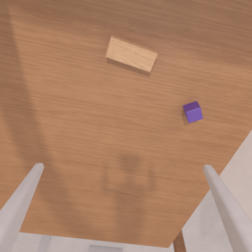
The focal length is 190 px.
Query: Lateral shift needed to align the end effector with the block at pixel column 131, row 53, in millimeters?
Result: 10 mm right, roughly.
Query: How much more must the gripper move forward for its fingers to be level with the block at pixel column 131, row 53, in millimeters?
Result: 261 mm.
